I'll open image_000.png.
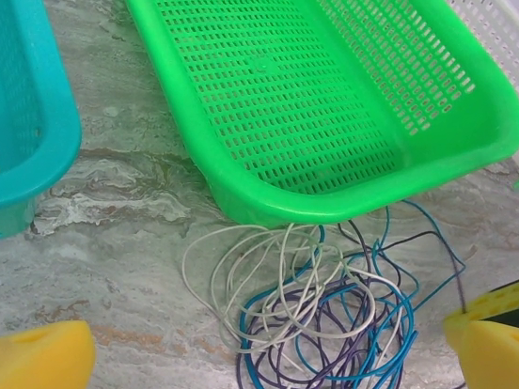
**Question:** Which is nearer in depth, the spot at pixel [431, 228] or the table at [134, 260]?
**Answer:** The table at [134, 260]

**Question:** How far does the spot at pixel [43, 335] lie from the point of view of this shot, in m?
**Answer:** 0.082 meters

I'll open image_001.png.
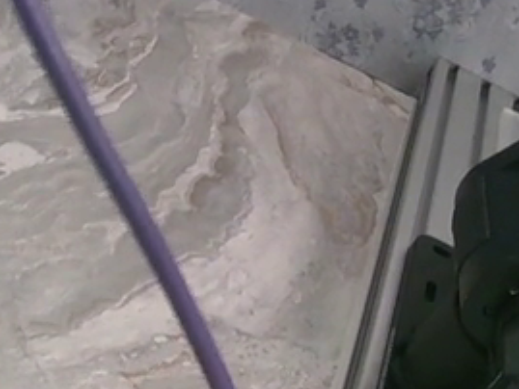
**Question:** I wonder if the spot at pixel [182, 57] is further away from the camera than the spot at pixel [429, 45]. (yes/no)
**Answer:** No

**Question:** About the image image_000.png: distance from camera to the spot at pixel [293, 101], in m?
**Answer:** 0.339 meters

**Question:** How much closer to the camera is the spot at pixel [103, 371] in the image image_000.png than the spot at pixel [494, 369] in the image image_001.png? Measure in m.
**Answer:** 0.116 meters

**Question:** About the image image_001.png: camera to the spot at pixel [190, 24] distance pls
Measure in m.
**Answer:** 0.537 meters

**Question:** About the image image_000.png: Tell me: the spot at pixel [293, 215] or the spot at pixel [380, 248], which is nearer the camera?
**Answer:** The spot at pixel [293, 215]

